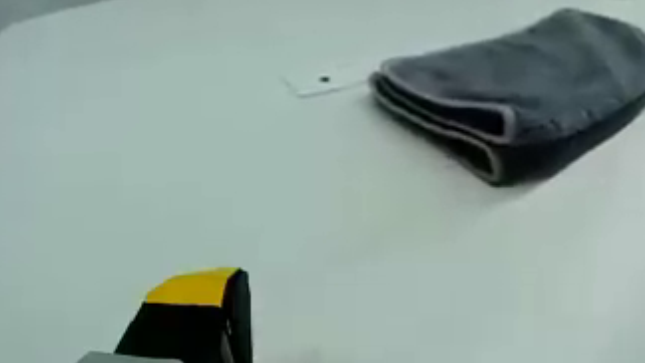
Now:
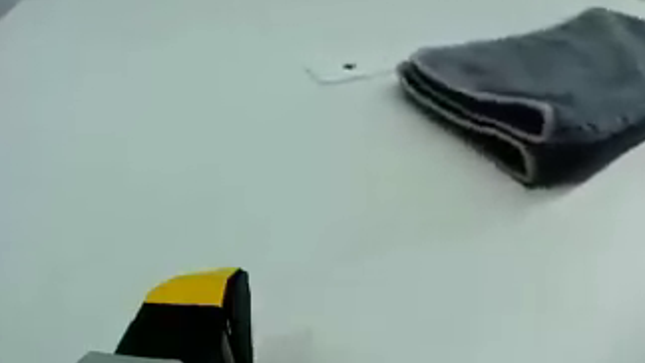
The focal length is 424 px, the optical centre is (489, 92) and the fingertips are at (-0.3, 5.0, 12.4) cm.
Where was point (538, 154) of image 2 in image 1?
[503, 154]
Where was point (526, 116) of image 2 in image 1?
[488, 119]
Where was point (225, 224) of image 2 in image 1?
[213, 230]
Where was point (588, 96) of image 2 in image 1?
[554, 96]
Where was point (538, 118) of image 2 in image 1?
[499, 120]
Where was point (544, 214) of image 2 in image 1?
[515, 212]
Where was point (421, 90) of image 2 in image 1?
[391, 99]
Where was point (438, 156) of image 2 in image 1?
[412, 162]
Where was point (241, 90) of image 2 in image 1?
[223, 105]
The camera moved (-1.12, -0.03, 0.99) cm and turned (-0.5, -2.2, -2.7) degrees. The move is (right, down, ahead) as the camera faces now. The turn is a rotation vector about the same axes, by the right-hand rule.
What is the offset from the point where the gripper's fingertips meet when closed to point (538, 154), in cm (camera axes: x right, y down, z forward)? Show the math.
Same point in image 1: (503, 154)
Lens distortion: small
With the camera's turn undone = (503, 154) rotated by (0.5, 2.2, 2.7) degrees = (516, 151)
Disparity in x = 516 − 538 = -22 px
Pixels from centre = 516 − 489 = 27 px
Depth = (focal length × move right − pixels from centre × move ahead) / disparity = (424 × (-1.12) − 27 × 0.99) / (-22) = (-474.88 − 26.73) / (-22) = -501.61 / (-22) = 22.8 cm
Right of the camera = (x − centre x) × depth / focal length = (538 − 489) × 22.8 / 424 = 2.6 cm
Down from the camera = (y − centre y) × depth / focal length = (154 − 92) × 22.8 / 424 = 3.3 cm
From the fingertips = (right, down, depth) − fingertips = (2.6, 3.3, 22.8) − (-0.3, 5.0, 12.4) = (2.9, -1.7, 10.4) cm
Between the fingers? no
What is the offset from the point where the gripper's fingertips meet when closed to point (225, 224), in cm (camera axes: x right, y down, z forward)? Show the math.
Same point in image 1: (213, 230)
Lens distortion: too large to triangulate
Depth ≈ 16.5 cm
Right of the camera ≈ -12.5 cm
Down from the camera ≈ 6.2 cm
From the fingertips = (right, down, depth) − fingertips = (-12.5, 6.2, 16.5) − (-0.3, 5.0, 12.4) = (-12.2, 1.2, 4.1) cm
Between the fingers? no
